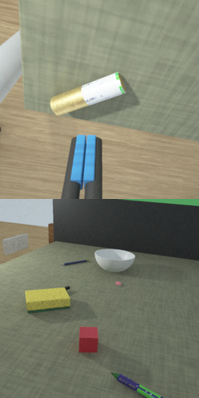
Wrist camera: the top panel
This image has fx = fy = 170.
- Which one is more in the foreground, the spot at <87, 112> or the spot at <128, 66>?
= spot at <128, 66>
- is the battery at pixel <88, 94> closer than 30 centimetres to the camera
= yes
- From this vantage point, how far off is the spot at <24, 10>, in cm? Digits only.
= 11.4
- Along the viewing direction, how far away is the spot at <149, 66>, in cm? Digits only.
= 13.8
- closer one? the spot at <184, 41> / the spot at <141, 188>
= spot at <184, 41>
